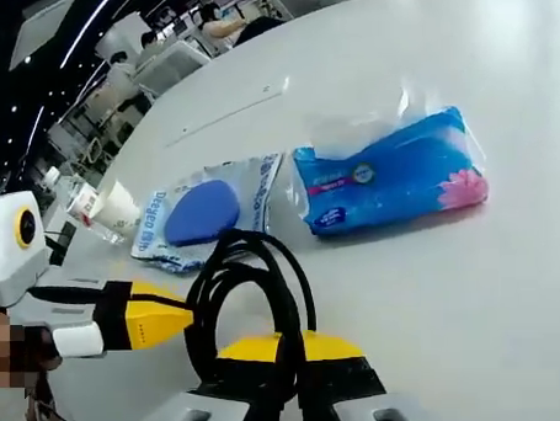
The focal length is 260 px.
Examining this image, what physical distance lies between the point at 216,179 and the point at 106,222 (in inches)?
6.97

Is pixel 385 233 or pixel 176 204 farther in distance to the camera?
pixel 176 204

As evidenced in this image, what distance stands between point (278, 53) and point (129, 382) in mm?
677

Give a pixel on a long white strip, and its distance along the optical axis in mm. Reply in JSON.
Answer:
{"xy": [233, 107], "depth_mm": 449}

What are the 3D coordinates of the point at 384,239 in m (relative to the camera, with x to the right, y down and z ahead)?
(0.074, 0.020, 0.173)

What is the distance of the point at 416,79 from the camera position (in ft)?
0.836

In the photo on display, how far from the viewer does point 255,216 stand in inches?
9.32

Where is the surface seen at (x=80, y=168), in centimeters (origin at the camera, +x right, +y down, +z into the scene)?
(-349.0, -76.5, 351.7)

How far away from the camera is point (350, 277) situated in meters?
0.171

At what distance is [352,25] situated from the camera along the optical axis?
460 mm

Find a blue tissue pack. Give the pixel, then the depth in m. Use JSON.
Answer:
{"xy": [393, 175], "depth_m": 0.170}

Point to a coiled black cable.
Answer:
[239, 243]

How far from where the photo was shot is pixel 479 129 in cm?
17.6

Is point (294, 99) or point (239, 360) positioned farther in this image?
point (294, 99)

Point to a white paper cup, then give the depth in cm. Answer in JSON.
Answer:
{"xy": [116, 206], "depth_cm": 30.7}

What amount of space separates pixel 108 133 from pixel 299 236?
4751mm

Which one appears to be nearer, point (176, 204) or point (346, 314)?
point (346, 314)

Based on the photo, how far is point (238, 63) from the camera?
2.158 feet

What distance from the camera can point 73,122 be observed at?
150.58 inches

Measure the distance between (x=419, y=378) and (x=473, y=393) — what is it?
3.7 centimetres

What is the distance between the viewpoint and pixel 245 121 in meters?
0.387
